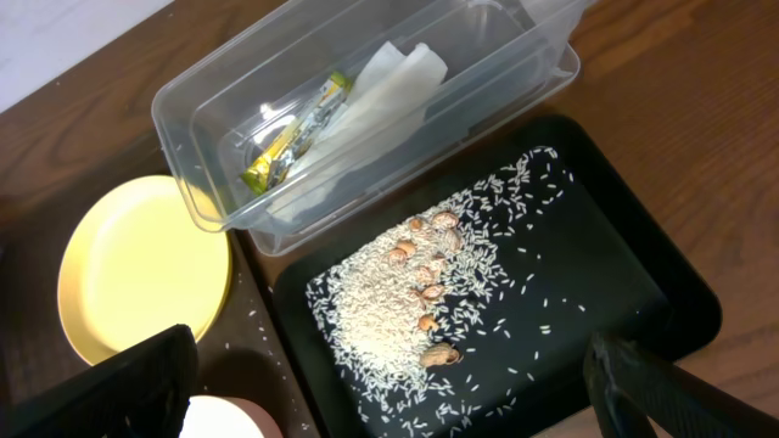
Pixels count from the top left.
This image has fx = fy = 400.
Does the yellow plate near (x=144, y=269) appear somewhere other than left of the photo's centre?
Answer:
no
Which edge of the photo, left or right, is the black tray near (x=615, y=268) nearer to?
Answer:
right
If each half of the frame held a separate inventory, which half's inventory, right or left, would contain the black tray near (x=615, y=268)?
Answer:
right
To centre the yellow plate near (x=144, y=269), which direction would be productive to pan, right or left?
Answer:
left
